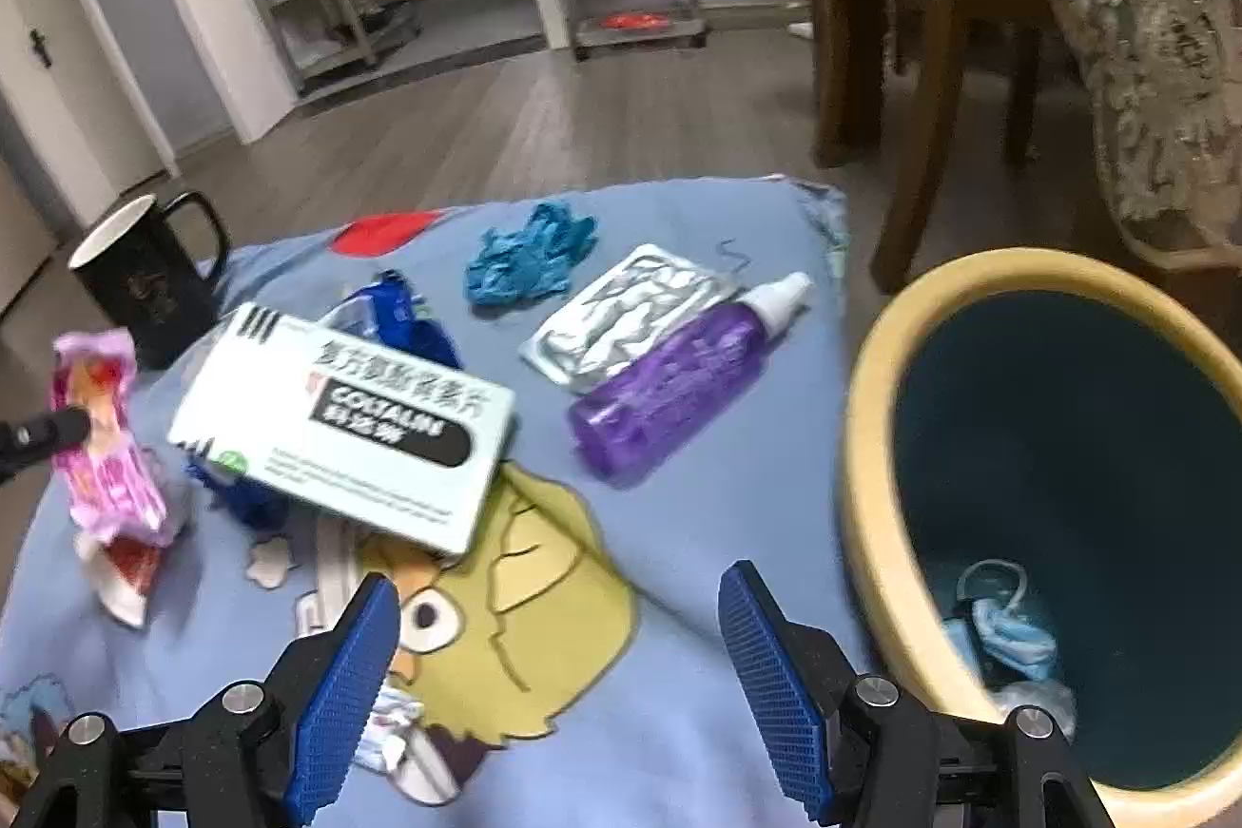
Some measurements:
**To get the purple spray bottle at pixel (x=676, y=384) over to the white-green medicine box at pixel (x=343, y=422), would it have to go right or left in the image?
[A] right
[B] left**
B

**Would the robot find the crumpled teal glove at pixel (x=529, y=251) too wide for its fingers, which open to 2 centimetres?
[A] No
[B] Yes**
B

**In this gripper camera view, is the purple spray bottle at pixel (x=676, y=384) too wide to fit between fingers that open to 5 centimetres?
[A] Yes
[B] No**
B

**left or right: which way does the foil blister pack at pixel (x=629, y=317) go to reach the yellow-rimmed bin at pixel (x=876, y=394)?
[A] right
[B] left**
A

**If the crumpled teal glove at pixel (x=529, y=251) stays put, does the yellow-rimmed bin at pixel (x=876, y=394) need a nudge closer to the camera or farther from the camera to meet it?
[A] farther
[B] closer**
A

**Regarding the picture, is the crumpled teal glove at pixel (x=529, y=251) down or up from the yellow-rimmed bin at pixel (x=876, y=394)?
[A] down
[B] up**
B

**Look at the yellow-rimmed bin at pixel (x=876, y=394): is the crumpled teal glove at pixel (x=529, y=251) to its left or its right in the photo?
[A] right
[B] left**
B

